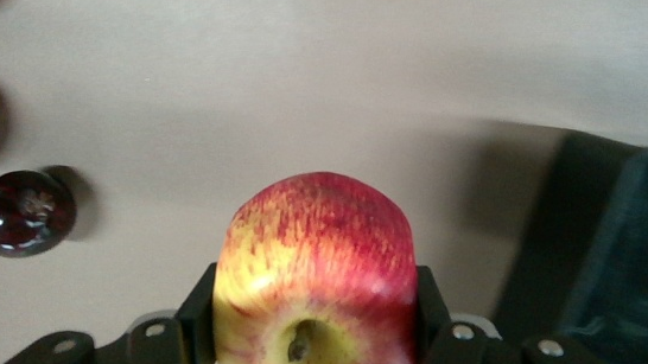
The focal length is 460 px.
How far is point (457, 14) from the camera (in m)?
0.312
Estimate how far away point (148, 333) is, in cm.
11.1
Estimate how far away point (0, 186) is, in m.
0.306
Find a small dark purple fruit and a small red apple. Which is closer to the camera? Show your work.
Small dark purple fruit: pixel (21, 214), depth ≈ 30.5 cm
Small red apple: pixel (316, 295), depth ≈ 12.3 cm
Comparison: 12.3 < 30.5
Answer: small red apple
